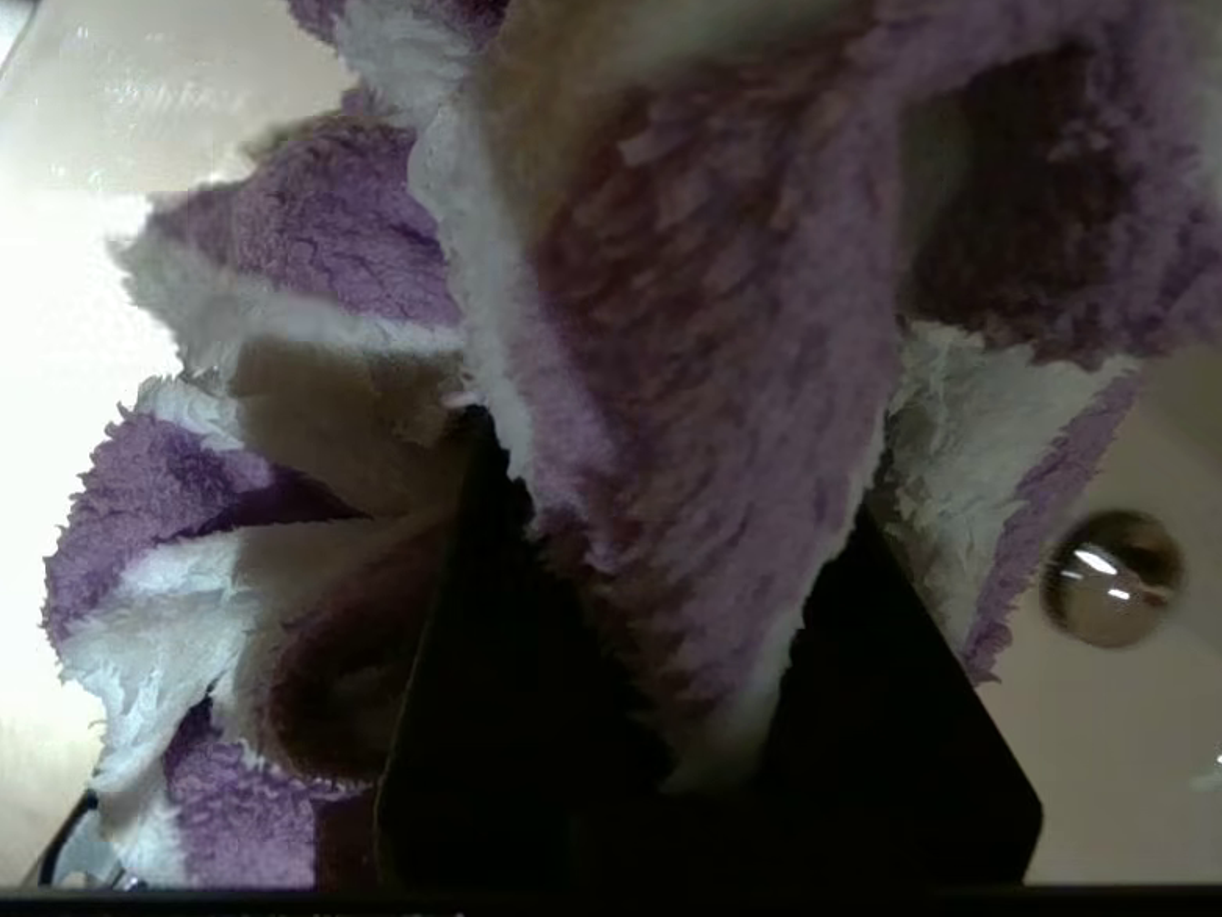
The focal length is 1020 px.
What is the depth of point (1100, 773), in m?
0.505
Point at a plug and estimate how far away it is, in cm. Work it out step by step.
Location: (1111, 576)
Endpoints: (1075, 638), (1152, 516)
Apparent span = sqrt((1152 - 1075)^2 + (638 - 516)^2) = 144 px
Physical span: about 6.9 cm
Depth = focal length * physical span / apparent span = 1020 * 6.9 / 144 = 48.9 cm
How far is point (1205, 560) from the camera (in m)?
0.494
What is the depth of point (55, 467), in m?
0.339
